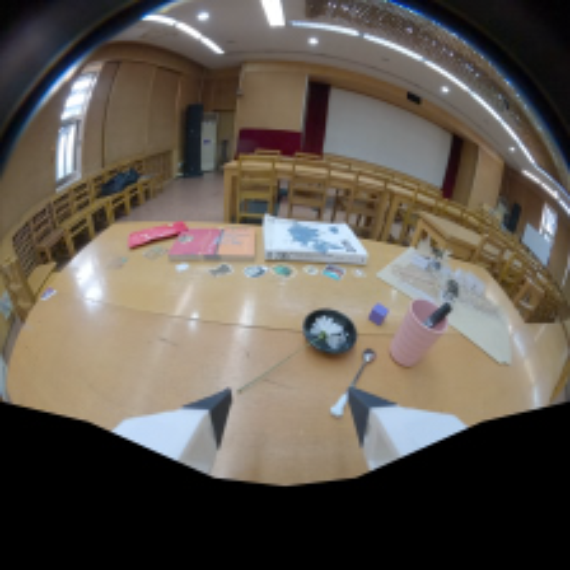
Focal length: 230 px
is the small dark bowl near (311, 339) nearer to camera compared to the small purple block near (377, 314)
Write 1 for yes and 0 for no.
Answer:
1
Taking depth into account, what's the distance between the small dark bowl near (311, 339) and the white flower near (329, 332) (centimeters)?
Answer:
3
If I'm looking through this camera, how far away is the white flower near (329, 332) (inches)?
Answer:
13
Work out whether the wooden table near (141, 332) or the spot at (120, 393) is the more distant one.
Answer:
wooden table near (141, 332)
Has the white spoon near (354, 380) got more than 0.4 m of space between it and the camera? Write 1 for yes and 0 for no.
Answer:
0
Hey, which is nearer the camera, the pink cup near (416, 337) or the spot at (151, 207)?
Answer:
pink cup near (416, 337)
